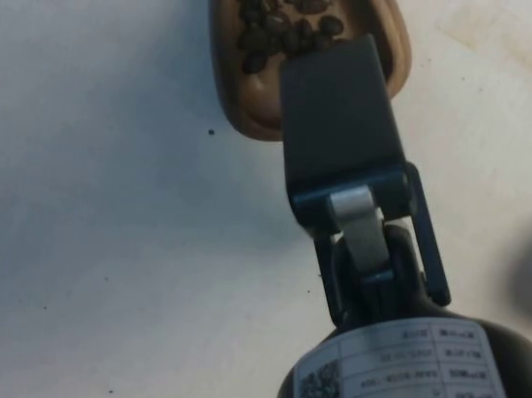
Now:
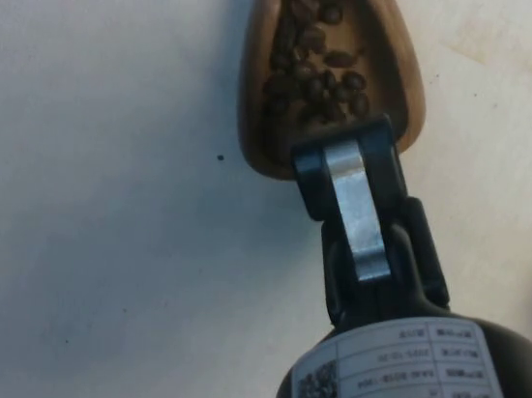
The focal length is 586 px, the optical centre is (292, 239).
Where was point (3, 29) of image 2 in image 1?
out of view
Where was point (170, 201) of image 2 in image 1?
[156, 173]
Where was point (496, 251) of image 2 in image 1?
[468, 226]
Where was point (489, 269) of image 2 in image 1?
[460, 242]
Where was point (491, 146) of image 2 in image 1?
[473, 128]
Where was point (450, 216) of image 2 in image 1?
[428, 193]
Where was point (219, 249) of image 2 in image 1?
[203, 221]
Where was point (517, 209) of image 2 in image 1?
[491, 187]
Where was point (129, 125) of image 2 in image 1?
[117, 96]
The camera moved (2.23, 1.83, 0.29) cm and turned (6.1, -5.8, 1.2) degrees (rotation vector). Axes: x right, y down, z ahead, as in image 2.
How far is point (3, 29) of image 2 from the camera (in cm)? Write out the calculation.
Match in image 1: out of view, so can't triangulate
Depth by eye ≈ 23.4 cm
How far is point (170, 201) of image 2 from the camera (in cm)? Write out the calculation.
Match in image 1: (156, 173)
Lens distortion: small
With the camera's turn undone = (156, 173) rotated by (-6.1, 5.8, -1.2) degrees = (217, 239)
Disparity in x = 217 - 170 = 47 px
Pixels from centre = 217 - 292 = -75 px
Depth = (focal length × move right - pixels from centre × move ahead) / disparity = (586 × 2.23 - (-75) × 0.29) / 47 = (1306.78 - (-21.75)) / 47 = 1328.53 / 47 = 28.3 cm
